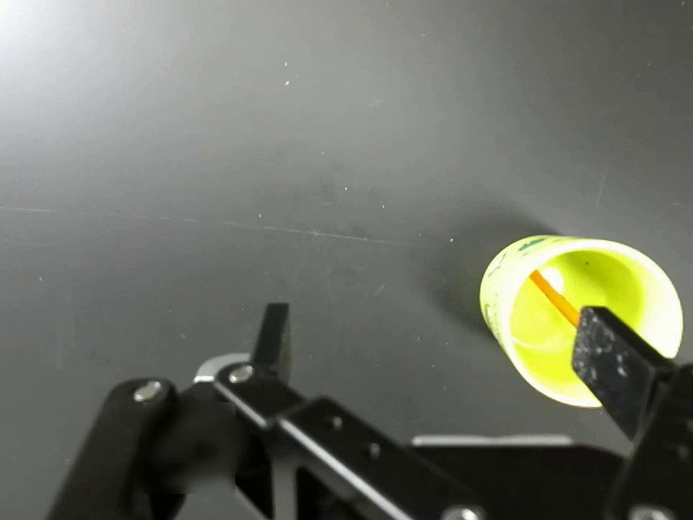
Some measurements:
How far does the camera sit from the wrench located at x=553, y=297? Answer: Approx. 324 mm
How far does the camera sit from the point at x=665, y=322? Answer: Approx. 273 mm
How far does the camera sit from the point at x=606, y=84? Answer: Approx. 348 mm
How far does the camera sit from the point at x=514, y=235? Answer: Approx. 364 mm
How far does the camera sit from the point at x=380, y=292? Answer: Approx. 379 mm
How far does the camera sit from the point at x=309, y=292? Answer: Approx. 385 mm
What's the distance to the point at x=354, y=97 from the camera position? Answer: Approx. 367 mm
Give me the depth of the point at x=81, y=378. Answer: Approx. 411 mm
